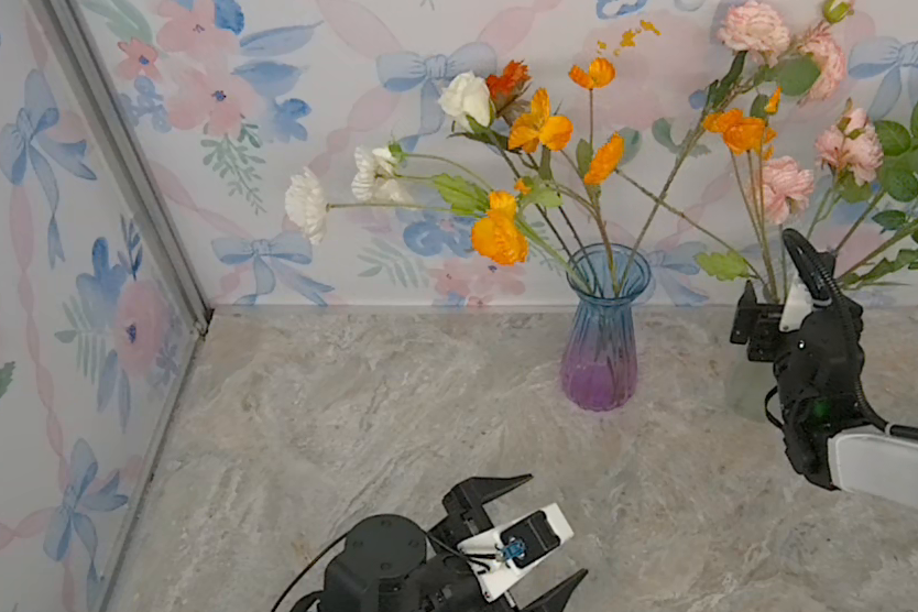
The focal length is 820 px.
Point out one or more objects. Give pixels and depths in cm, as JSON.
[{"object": "white lisianthus flower stem", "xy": [384, 174], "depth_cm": 81.1}, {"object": "blue purple glass vase", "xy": [599, 373], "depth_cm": 108.3}, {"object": "orange-red gerbera flower stem", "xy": [505, 91], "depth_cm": 88.6}, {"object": "white rose flower stem", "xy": [467, 98], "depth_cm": 83.8}, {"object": "pink carnation flower spray", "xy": [817, 69], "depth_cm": 90.7}]
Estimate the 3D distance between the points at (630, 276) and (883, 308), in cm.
49.7
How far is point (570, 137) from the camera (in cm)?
87.6
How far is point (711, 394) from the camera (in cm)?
113.9
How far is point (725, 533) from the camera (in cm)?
100.4
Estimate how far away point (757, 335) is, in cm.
91.9
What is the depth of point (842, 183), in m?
0.897
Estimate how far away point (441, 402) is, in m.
1.132
